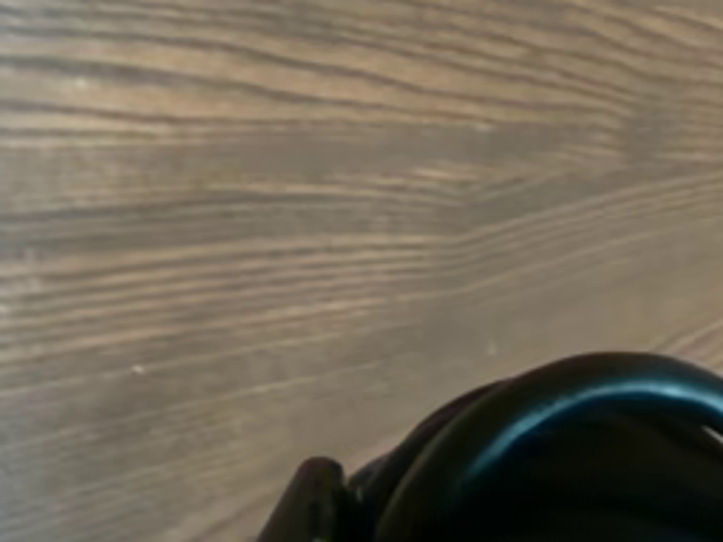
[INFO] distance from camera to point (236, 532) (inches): 11.4
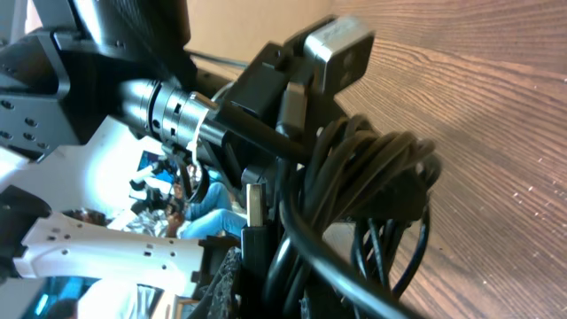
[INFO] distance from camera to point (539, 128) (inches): 9.0
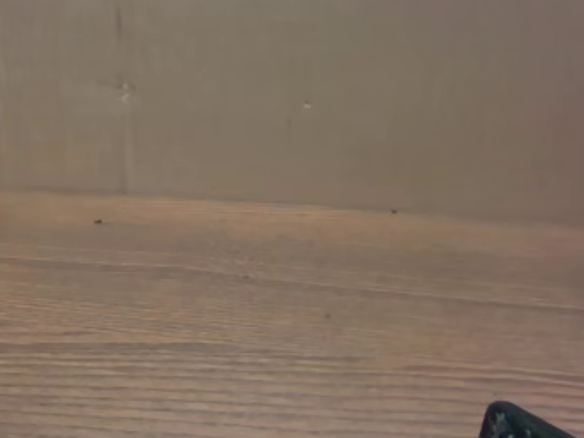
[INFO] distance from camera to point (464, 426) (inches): 14.2
